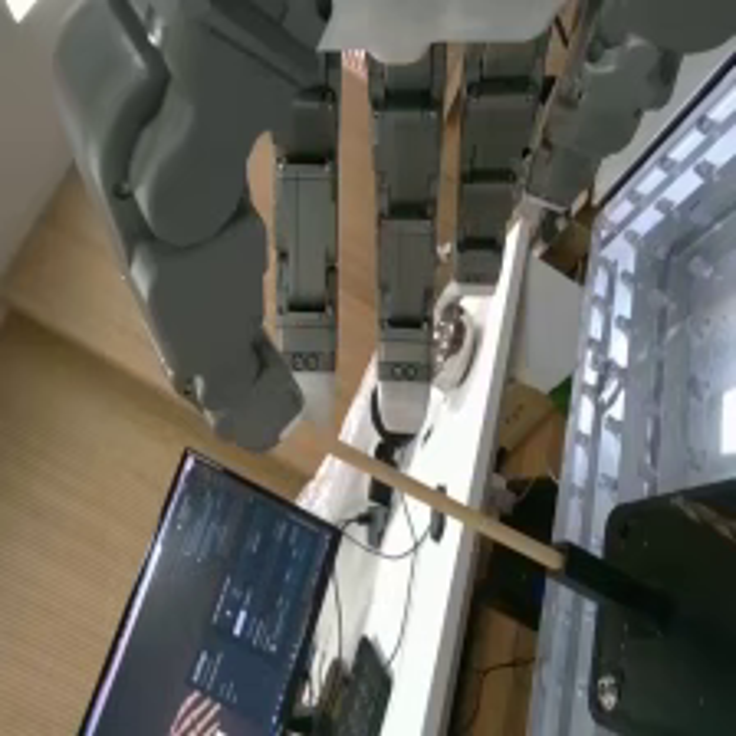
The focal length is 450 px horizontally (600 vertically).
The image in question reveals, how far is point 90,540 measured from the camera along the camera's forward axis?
2274 millimetres

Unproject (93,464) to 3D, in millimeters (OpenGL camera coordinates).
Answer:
(-1481, -394, -2370)

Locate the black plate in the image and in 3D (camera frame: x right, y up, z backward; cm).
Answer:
[714,658], at (11.4, -7.4, -14.9)

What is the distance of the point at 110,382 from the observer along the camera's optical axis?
2493mm

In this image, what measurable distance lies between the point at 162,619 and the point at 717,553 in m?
0.866

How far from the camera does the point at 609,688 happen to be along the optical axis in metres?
0.183

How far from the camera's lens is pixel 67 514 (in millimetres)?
2284

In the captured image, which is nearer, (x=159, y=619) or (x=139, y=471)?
(x=159, y=619)

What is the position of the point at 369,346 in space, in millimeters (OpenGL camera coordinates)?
(-19, 91, -2756)

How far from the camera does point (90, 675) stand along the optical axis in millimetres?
2125

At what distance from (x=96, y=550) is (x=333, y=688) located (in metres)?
1.979

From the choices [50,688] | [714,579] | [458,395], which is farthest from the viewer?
[50,688]

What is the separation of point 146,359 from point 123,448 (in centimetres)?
38.5

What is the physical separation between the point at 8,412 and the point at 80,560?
28.50 inches

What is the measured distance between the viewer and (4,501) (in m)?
2.245

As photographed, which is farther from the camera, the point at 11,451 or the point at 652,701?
the point at 11,451

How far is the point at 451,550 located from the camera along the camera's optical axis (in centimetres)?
55.9

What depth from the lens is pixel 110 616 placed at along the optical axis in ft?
7.231
